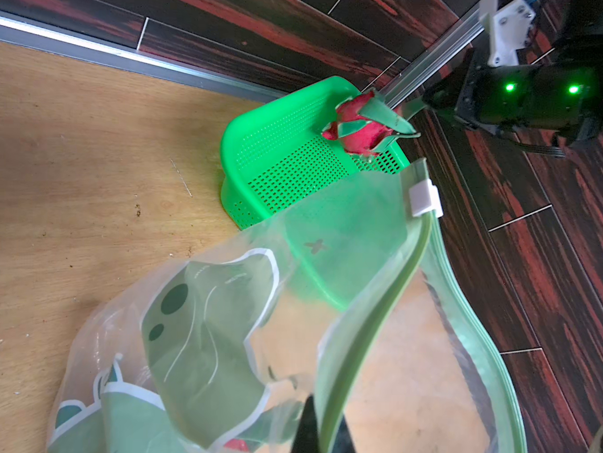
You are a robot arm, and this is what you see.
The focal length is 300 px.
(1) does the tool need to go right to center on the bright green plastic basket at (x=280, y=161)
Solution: nope
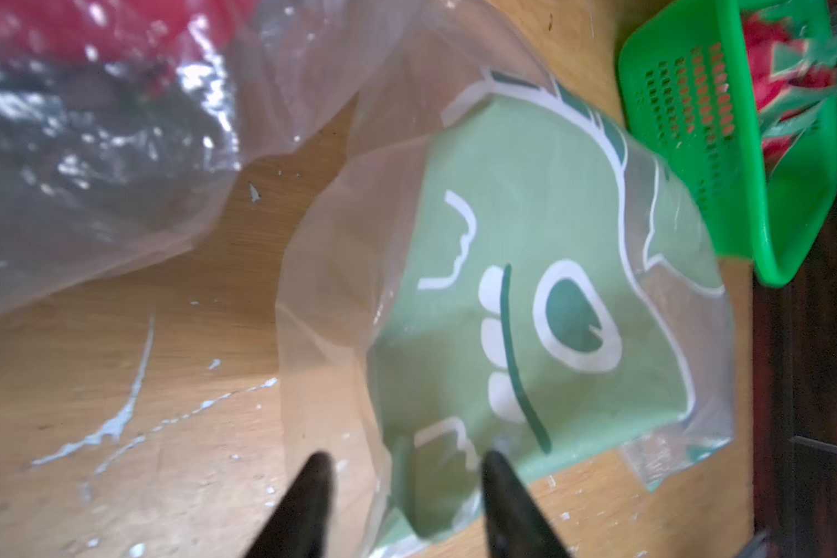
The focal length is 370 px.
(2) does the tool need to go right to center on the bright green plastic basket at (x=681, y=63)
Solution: yep
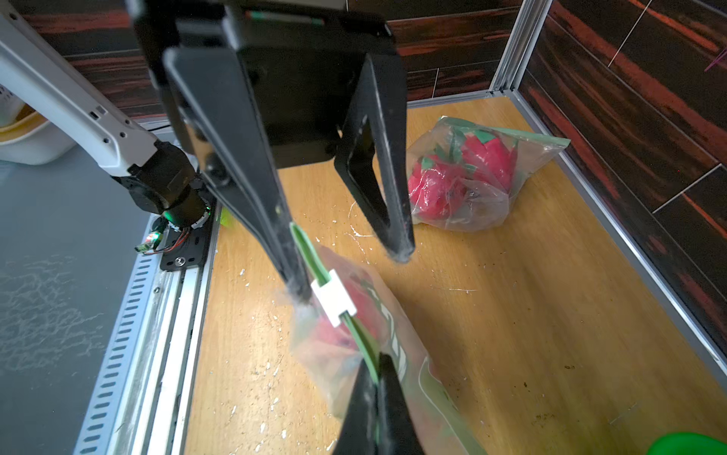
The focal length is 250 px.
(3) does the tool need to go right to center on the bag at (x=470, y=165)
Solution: yep
